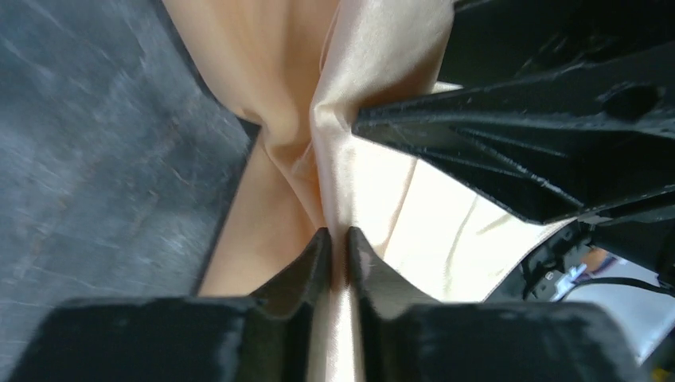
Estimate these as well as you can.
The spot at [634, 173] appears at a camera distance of 0.09 meters.
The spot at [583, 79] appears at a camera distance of 0.08 meters.
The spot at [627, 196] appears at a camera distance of 0.09 meters.
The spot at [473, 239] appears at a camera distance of 0.25 meters.
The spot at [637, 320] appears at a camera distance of 0.55 meters.
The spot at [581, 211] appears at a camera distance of 0.11 meters.
